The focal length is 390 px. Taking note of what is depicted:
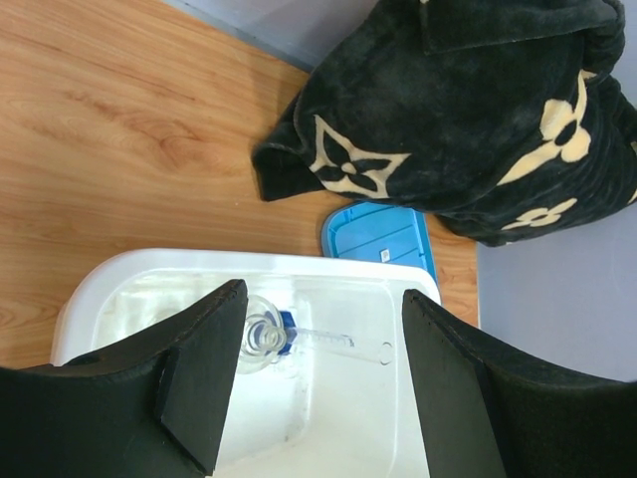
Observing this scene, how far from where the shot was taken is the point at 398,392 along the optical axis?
1.358 ft

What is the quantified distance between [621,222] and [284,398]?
27.45 inches

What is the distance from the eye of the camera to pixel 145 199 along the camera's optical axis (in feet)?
1.247

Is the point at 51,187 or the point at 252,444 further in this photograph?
the point at 252,444

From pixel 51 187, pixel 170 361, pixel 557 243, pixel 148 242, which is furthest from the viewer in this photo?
pixel 557 243

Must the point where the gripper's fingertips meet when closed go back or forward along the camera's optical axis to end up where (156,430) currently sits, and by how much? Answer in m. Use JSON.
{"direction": "back", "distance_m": 0.076}

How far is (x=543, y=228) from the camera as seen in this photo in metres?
0.671

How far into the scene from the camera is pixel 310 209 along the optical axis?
0.527 m

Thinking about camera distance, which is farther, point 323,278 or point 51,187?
point 51,187

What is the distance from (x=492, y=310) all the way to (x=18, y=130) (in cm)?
90.1

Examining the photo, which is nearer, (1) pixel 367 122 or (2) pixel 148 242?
(2) pixel 148 242

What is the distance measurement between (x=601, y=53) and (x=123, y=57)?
478 mm

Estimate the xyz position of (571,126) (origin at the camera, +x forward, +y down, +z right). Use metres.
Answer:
(0.443, -0.133, 0.285)

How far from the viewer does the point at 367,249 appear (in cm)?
58.8

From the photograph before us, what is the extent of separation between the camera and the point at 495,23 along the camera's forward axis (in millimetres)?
318

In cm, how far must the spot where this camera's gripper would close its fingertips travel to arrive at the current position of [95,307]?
11.9

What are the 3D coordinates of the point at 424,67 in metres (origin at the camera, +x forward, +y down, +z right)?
(0.371, -0.168, 0.096)

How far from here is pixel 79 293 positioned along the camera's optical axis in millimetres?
187

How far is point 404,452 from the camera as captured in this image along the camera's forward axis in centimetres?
39.8

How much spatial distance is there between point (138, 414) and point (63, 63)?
389mm

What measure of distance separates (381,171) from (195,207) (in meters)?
0.224

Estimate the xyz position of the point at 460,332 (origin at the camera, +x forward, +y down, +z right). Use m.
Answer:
(0.096, 0.022, 0.034)

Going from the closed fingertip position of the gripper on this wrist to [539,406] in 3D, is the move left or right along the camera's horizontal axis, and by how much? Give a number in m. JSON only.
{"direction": "right", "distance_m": 0.030}

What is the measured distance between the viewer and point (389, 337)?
1.395ft

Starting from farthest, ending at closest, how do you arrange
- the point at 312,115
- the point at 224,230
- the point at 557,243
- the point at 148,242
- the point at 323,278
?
the point at 557,243
the point at 312,115
the point at 224,230
the point at 148,242
the point at 323,278

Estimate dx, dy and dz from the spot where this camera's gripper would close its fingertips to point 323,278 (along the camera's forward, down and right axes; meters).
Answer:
(0.157, 0.010, 0.000)

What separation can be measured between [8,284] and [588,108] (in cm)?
62.7
